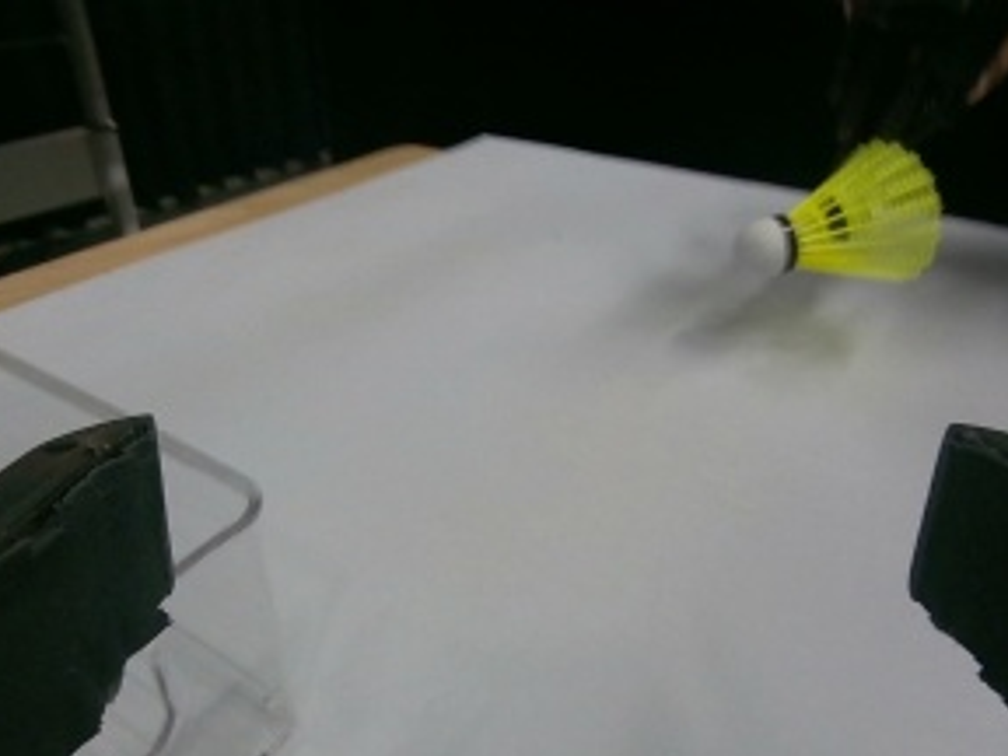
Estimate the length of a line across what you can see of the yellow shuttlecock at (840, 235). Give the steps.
True size ≈ 5.2 cm
Edge pixels: (840, 166), (840, 274)
Apparent size = 274 - 166 = 108 px
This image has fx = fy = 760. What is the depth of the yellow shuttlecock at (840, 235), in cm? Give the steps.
Distance = focal length · true size / apparent size = 760 · 5.2 / 108 = 36.6 cm
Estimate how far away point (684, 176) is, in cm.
61.9
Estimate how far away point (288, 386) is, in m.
0.35
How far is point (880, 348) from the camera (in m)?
0.39
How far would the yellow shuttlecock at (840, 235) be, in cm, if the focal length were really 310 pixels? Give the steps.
Distance = focal length · true size / apparent size = 310 · 5.2 / 108 = 14.9 cm
